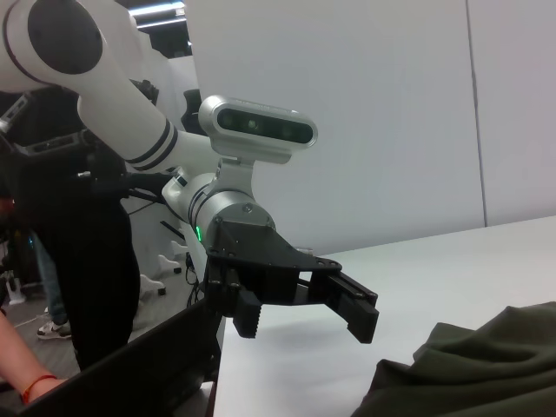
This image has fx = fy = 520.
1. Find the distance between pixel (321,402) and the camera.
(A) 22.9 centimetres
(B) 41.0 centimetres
(B)
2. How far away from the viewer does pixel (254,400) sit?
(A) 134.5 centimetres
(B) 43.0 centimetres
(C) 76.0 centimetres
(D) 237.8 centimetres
(B)
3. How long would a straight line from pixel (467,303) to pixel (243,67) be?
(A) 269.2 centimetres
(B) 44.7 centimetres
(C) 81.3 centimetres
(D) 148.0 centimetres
(B)
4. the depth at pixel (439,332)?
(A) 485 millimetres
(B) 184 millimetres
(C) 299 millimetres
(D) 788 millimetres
(A)
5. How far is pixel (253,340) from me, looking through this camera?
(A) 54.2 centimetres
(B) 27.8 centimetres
(A)
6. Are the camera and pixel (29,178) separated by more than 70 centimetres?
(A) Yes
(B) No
(A)
